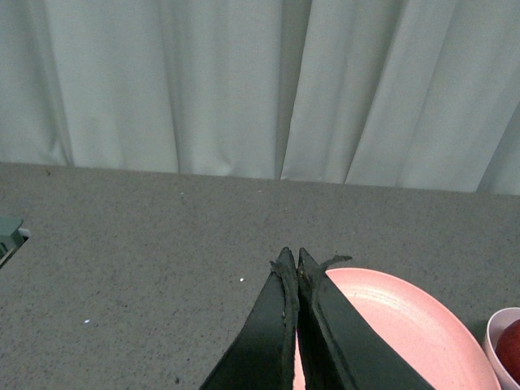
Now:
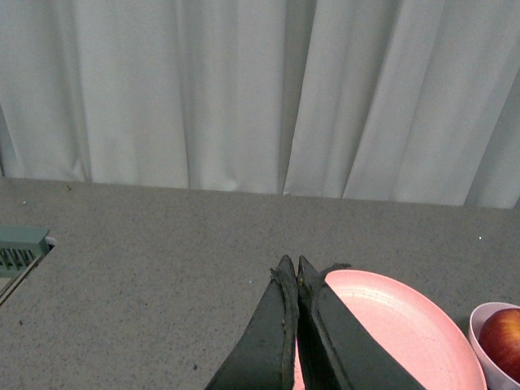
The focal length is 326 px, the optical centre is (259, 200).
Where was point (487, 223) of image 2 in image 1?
[501, 211]
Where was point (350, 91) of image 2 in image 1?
[356, 65]
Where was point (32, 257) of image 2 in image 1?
[6, 250]
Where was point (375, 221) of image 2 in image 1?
[380, 209]
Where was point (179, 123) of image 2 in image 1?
[165, 102]
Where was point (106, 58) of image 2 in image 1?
[80, 26]
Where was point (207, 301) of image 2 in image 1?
[193, 303]
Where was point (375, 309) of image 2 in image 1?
[379, 311]
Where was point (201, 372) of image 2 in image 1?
[184, 386]
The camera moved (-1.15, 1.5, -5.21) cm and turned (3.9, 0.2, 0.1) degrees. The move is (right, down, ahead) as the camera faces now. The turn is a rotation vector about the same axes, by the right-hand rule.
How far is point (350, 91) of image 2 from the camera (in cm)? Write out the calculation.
Match in image 1: (356, 65)
Lens distortion: small
Without the rotation = (356, 65) rotated by (-3.9, -0.2, -0.1) degrees = (352, 90)
Shift in x = 352 - 350 = 2 px, too small to triangulate
Estimated depth ≈ 58.1 cm
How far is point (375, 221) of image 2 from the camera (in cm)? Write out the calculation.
Match in image 1: (380, 209)
Lens distortion: small
Without the rotation = (380, 209) rotated by (-3.9, -0.2, -0.1) degrees = (379, 231)
Shift in y = 231 - 221 = 10 px
Pixels from centre = 231 - 200 = 31 px
Depth = (focal length × move down - pixels from centre × move ahead) / shift = (326 × 1.5 - 31 × (-5.21)) / 10 = (489 - (-161.51)) / 10 = 650.51 / 10 = 65.1 cm
